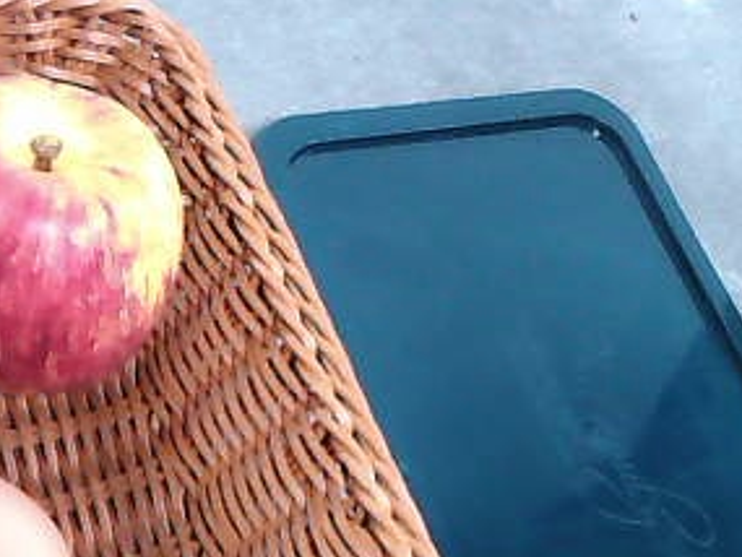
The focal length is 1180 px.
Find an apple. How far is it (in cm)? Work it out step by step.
Pixel: (32, 199)
Edges: (31, 76), (31, 389)
Span in the image = 389 - 76 = 313 px
True span ≈ 7.6 cm
Distance = focal length · true span / span in the image = 1180 · 7.6 / 313 = 28.7 cm
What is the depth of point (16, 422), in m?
0.316
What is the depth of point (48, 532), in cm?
26.8
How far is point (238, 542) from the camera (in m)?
0.308
